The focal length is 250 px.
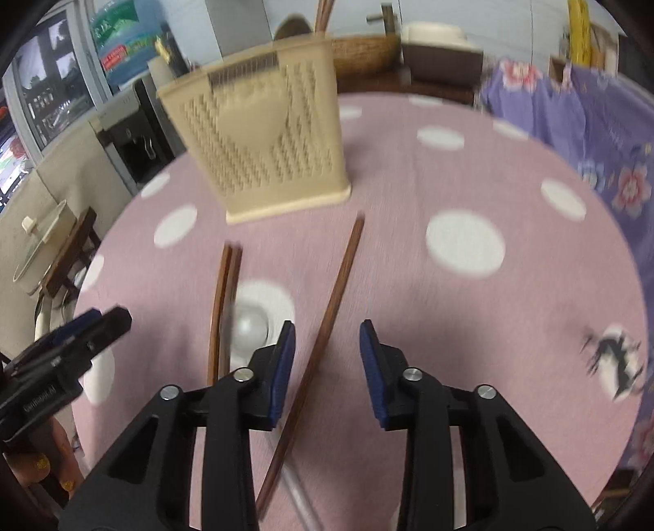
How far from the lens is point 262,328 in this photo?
0.553ft

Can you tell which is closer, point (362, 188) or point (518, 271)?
point (518, 271)

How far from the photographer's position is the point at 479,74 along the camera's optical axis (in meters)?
0.441

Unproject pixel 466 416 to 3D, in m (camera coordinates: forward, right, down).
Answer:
(0.061, 0.045, 0.049)

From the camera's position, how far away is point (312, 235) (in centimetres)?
21.7

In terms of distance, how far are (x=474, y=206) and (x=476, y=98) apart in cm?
55.5

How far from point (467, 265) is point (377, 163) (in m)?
0.165

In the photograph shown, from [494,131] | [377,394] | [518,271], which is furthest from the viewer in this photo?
[494,131]

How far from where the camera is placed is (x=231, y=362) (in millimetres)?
155

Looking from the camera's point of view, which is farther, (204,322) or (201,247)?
(201,247)

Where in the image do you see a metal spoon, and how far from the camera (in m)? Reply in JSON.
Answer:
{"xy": [249, 327], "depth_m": 0.171}

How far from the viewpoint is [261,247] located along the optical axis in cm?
21.9

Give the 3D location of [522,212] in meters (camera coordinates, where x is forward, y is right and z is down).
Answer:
(0.194, 0.197, -0.052)

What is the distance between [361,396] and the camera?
0.131 meters

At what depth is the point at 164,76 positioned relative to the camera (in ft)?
1.607

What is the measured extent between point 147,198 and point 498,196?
0.518m

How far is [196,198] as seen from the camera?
302mm

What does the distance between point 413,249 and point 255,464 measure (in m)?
0.190

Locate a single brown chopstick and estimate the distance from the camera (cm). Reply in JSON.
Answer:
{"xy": [331, 311], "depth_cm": 16.7}
